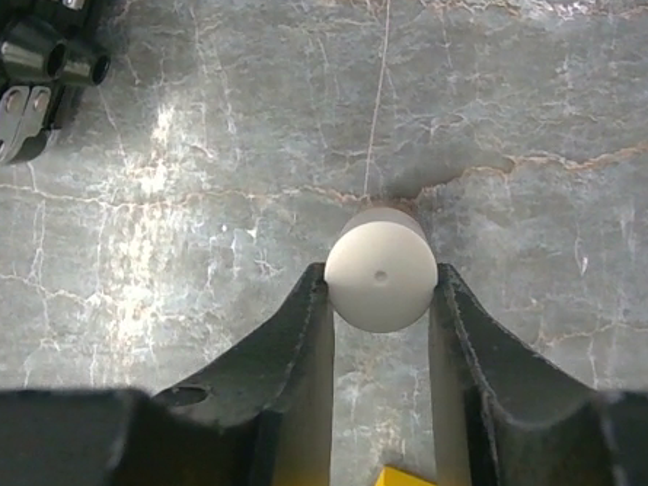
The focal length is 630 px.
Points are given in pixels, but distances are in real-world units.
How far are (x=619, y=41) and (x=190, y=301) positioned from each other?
0.511 ft

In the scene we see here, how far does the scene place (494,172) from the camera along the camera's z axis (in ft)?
0.62

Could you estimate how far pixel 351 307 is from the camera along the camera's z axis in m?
0.13

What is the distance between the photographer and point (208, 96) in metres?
0.19

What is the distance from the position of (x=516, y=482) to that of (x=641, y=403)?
0.02 metres

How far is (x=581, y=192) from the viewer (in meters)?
0.19

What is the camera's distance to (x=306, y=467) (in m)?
0.10

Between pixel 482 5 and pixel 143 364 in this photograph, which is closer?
pixel 482 5

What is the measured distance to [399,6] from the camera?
7.17 inches

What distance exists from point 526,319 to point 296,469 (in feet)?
0.42

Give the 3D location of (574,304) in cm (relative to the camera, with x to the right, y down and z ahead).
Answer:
(8.0, 2.0, 19.5)

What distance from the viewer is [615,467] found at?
3.9 cm

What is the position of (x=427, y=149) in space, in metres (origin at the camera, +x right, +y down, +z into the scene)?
(0.032, -0.029, 0.190)

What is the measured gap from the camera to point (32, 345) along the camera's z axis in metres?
0.22

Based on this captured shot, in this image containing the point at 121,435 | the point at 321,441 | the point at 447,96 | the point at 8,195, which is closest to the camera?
the point at 121,435

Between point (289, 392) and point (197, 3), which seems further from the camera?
point (197, 3)

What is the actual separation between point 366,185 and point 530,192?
5.1cm

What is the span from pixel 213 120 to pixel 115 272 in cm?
5.8

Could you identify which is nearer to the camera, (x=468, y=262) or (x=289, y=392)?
(x=289, y=392)

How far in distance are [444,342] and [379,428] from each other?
106 millimetres

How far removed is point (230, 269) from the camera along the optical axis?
204 mm

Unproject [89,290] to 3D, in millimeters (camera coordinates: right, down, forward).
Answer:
(-74, 15, 211)

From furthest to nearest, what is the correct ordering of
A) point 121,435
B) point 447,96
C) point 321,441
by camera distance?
point 447,96, point 321,441, point 121,435
